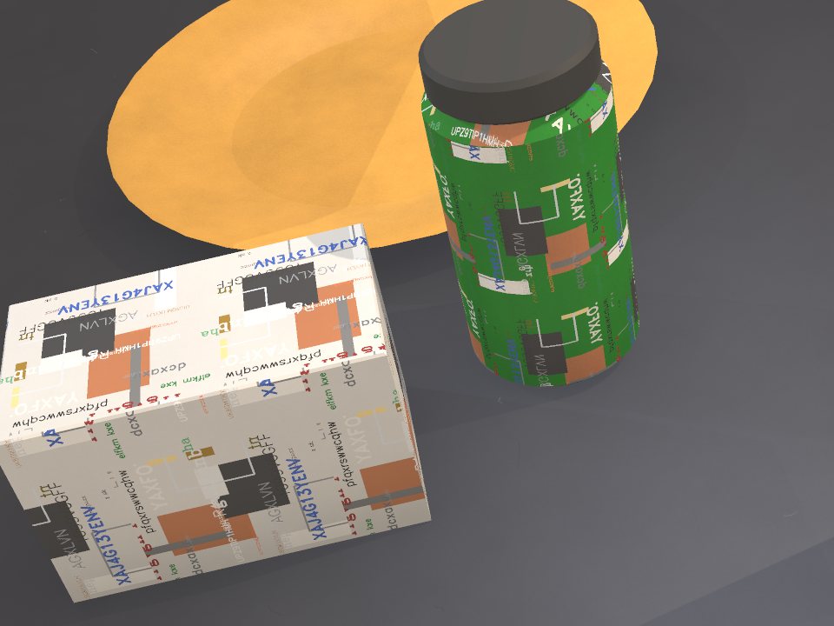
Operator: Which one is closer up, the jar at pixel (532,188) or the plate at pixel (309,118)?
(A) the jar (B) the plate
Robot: A
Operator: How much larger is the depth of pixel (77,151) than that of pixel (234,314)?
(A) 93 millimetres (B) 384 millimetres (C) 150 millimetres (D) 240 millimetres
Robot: D
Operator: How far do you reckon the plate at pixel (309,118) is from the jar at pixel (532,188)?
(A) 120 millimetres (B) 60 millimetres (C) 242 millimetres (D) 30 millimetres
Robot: C
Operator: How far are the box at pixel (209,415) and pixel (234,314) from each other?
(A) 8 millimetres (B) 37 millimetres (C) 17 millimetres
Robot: B
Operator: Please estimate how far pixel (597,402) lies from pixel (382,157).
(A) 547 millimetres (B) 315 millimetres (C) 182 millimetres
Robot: C
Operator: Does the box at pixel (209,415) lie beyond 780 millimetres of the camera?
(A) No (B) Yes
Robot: A
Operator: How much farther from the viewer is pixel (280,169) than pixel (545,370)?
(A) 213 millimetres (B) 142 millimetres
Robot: B
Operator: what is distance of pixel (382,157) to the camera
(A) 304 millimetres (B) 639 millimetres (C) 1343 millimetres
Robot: B
